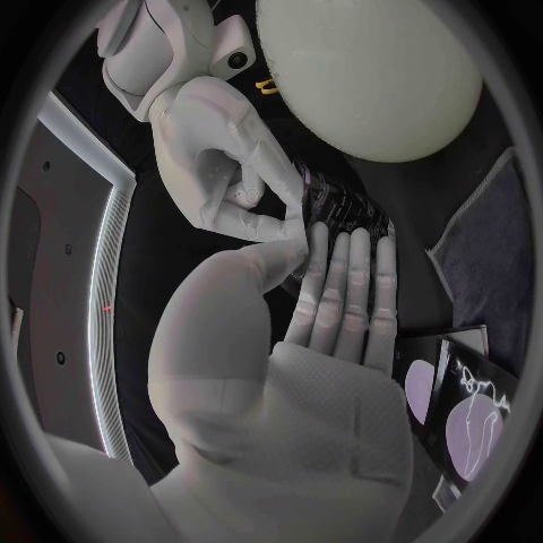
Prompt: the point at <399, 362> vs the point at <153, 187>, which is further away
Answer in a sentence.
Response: Comparing the point at <399, 362> with the point at <153, 187>, the object at greater depth is the point at <153, 187>.

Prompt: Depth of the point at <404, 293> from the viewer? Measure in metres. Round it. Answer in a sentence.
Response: In this image, the depth of the point at <404, 293> is roughly 0.20m.

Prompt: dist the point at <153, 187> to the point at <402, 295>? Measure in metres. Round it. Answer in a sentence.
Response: distance from the point at <153, 187> to the point at <402, 295> is roughly 1.32m

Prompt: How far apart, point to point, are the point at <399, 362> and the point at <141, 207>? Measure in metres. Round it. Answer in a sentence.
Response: A string stretched from the point at <399, 362> to the point at <141, 207> would measure 1.37m.

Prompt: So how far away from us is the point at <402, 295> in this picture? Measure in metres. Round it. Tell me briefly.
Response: The camera depth at the point at <402, 295> is 0.21m.

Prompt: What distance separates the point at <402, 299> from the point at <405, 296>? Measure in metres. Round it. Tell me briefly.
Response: Straight-line distance, the point at <402, 299> to the point at <405, 296>: 0.01m.

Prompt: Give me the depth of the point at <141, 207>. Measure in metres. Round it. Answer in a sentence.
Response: The point at <141, 207> has a depth from the camera of 0.80m.

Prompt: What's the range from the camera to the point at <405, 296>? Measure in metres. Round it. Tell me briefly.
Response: The point at <405, 296> is at a depth of 0.20m.

